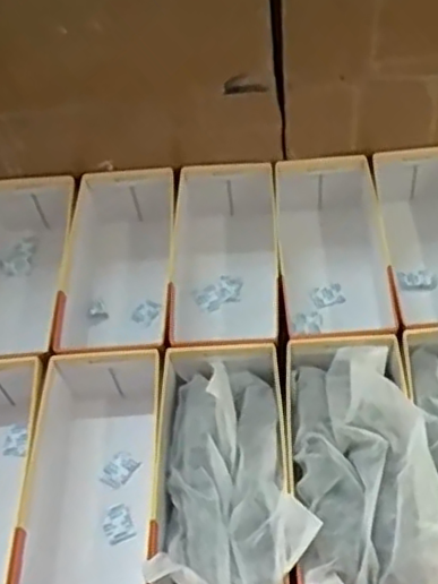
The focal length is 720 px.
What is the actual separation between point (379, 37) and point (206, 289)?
37.1 centimetres

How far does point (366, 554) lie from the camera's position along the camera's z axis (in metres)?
0.656

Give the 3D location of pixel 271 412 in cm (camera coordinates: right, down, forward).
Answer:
(5.5, 12.7, 75.4)

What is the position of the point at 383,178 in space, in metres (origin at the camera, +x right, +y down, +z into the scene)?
(0.230, -0.158, 1.004)

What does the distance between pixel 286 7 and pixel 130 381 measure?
45.9 centimetres

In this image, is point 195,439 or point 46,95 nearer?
point 195,439

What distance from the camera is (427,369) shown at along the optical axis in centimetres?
76.6

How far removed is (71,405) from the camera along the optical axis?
2.917 feet

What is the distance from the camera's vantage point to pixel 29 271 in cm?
104.0

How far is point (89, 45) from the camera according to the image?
2.872 feet

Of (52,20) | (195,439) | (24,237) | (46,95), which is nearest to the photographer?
(195,439)

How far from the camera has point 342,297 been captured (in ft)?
3.064

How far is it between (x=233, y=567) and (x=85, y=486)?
0.237m

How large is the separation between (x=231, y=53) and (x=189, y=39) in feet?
0.204

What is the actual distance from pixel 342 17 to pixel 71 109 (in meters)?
0.362

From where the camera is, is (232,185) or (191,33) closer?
(191,33)

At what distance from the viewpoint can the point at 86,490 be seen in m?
0.810

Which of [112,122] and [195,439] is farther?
[112,122]

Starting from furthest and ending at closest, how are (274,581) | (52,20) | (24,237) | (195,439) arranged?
(24,237), (52,20), (195,439), (274,581)

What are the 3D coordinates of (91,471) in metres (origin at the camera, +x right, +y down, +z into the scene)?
(-0.143, 0.203, 0.823)

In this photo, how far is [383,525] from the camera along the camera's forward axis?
664 millimetres

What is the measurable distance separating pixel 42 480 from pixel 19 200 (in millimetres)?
406

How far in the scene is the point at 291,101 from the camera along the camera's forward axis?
34.97 inches
